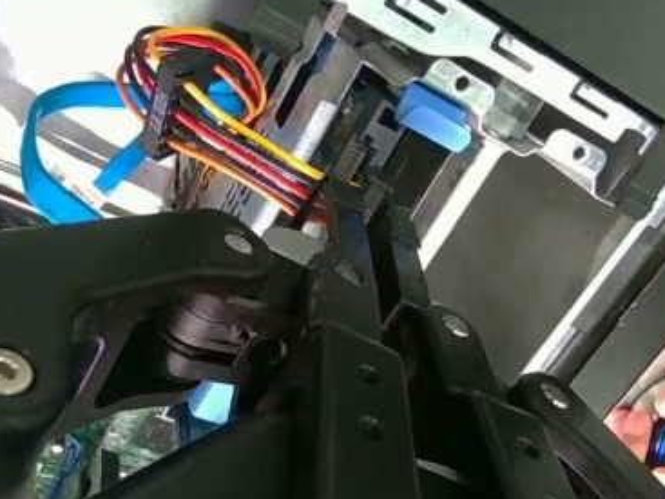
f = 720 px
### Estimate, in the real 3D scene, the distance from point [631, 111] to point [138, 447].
29.4 centimetres

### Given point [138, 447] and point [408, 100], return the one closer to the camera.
Closer: point [408, 100]

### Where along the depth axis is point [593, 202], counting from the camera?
Close to 20.7 centimetres.

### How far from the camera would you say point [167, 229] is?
Estimated at 11.1 centimetres.

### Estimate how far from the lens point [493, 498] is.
The depth is 8.7 centimetres.

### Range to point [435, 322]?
Roughly 12.9 centimetres.

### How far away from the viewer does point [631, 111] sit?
That's 15.9 centimetres.

